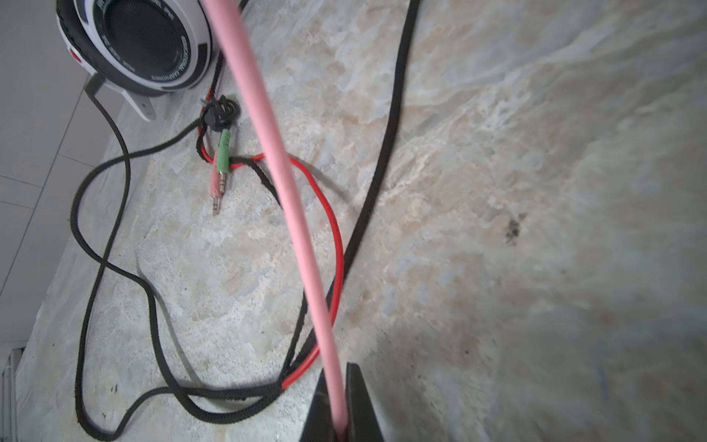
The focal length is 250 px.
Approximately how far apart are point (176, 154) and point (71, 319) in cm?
27.0

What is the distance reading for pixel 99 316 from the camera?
0.919 feet

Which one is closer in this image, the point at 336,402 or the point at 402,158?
the point at 336,402

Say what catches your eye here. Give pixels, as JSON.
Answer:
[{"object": "black cable", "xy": [389, 133]}, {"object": "pink cable", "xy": [284, 183]}]

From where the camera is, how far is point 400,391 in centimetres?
9.7

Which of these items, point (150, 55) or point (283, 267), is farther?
point (150, 55)

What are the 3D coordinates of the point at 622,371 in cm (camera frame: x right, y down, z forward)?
(7.8, 3.4, 6.9)

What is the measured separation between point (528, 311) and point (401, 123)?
0.092 metres

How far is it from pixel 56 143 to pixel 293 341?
0.588 m

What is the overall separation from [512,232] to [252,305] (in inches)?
5.43

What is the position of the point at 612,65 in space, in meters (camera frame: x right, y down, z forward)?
(0.092, -0.055, 0.084)

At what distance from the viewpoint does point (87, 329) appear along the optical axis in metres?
0.289

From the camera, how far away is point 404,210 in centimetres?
11.3

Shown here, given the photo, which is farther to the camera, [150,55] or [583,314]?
[150,55]

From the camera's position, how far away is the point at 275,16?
21.2 centimetres

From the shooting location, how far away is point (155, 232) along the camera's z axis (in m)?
0.248

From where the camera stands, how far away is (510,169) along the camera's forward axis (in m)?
0.094

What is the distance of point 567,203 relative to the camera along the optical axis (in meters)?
0.083
